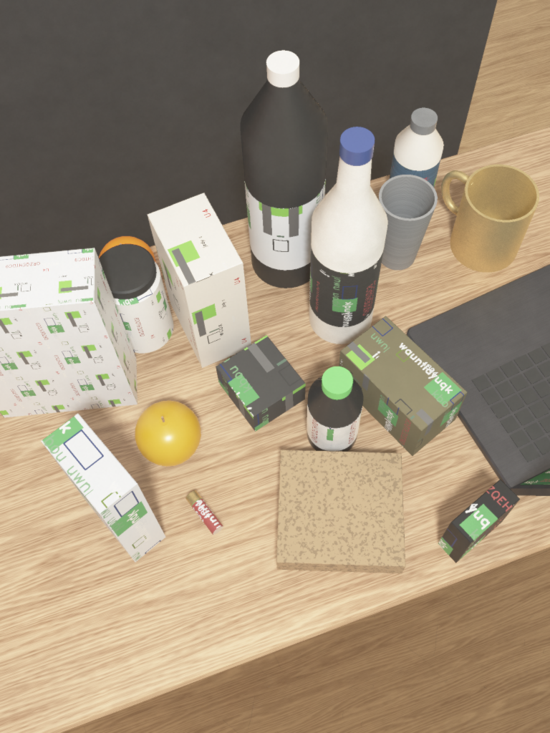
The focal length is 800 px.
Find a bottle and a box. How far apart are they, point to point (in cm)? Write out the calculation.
Bottle: at (334, 411), depth ≈ 79.7 cm
Box: at (341, 512), depth ≈ 82.4 cm
Difference in the image plane ≈ 10.6 cm
Depth difference = 82.4 − 79.7 = 2.7 cm
Distance = √(difference in the image plane² + depth difference²) = √(10.6² + 2.7²) = 10.9 cm
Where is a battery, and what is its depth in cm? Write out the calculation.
Pixel: (204, 512)
Opposite edges: (190, 493), (218, 531)
Size in pixels = √((218 − 190)² + (531 − 493)²) = 47 px
Physical size ≈ 5.1 cm
Distance from the camera = focal length × physical size ÷ size in pixels = 800 × 5.1 ÷ 47 = 86.8 cm
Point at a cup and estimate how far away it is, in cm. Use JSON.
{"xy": [405, 204], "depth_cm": 95.9}
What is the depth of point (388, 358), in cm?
85.8
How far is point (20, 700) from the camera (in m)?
0.779
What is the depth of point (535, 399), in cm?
89.8
